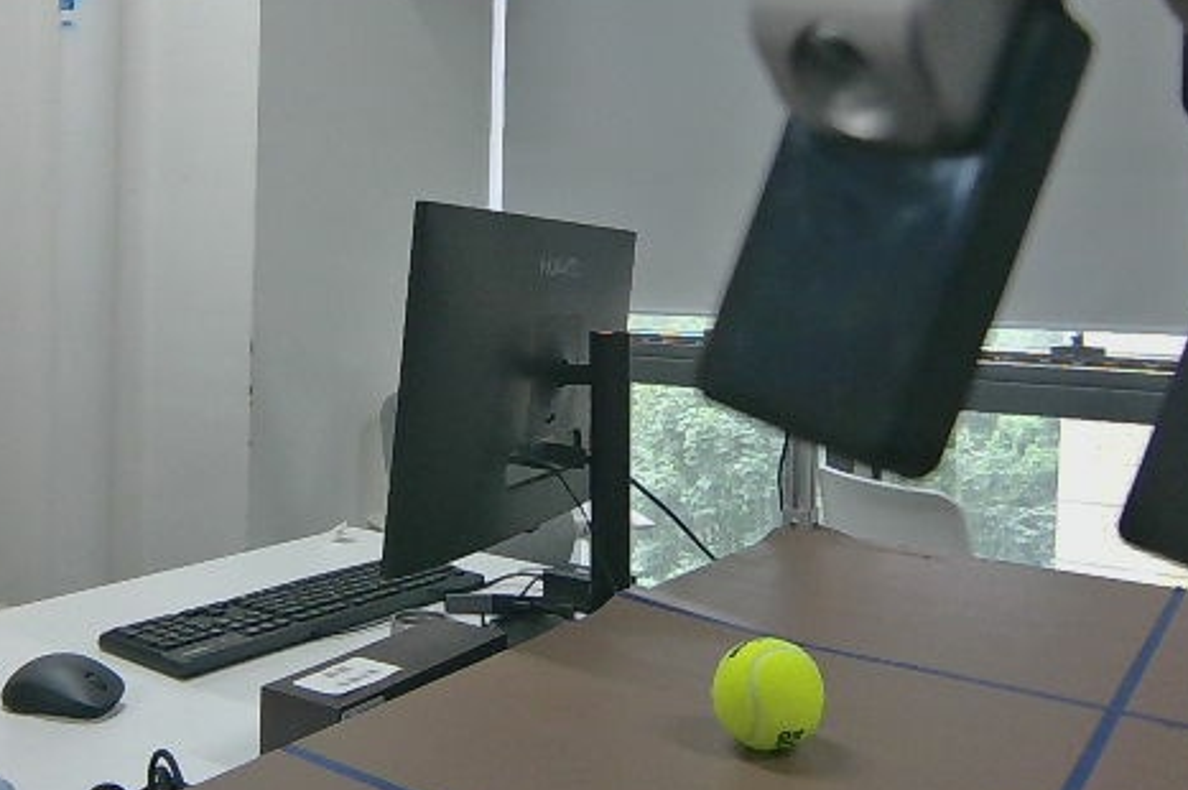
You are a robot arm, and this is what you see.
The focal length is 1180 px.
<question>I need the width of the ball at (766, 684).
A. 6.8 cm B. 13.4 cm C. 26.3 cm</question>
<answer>A. 6.8 cm</answer>
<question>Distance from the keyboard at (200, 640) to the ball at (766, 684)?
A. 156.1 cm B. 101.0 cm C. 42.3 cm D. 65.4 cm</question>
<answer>D. 65.4 cm</answer>
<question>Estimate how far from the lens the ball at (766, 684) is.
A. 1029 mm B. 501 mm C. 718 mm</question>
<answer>C. 718 mm</answer>
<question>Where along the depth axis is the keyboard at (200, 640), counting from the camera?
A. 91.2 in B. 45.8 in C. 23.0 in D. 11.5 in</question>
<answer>B. 45.8 in</answer>
